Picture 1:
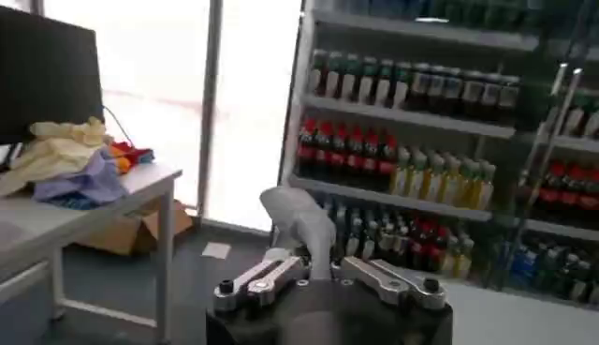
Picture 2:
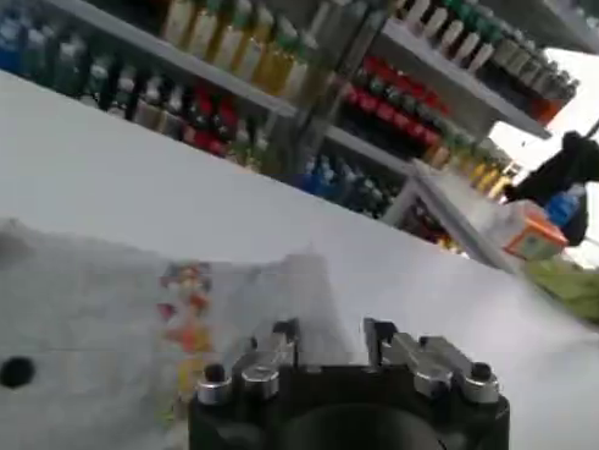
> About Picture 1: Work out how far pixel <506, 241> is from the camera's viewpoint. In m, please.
1.23 metres.
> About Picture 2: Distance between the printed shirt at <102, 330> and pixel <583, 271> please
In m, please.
0.95 metres.
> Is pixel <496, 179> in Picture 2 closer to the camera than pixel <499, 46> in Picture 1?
No.
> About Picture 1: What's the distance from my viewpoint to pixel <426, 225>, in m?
1.38 metres.
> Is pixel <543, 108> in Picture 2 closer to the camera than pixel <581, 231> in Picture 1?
No.
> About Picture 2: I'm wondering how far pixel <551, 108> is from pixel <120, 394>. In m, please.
1.76 metres.
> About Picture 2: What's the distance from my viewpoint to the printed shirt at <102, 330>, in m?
0.24 metres.
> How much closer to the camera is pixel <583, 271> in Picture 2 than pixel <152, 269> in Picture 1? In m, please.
0.87 metres.
